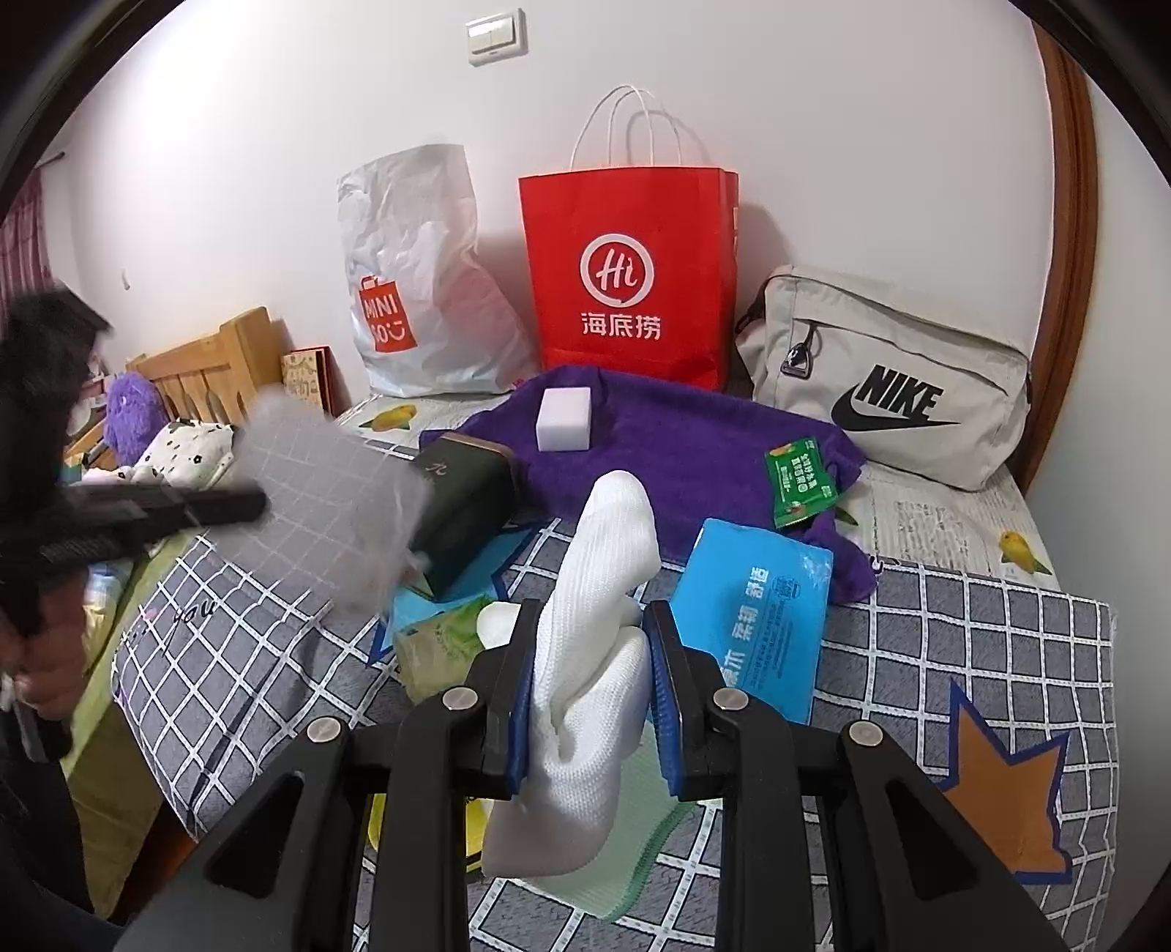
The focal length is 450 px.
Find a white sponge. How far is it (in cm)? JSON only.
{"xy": [564, 418], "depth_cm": 43.3}
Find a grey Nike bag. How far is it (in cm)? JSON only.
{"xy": [893, 374], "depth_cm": 36.6}
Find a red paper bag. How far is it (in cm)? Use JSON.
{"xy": [630, 279], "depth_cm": 44.7}
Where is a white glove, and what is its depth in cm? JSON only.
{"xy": [593, 623], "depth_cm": 9.7}
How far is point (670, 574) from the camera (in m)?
0.32
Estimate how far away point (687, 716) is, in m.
0.07
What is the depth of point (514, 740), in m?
0.07
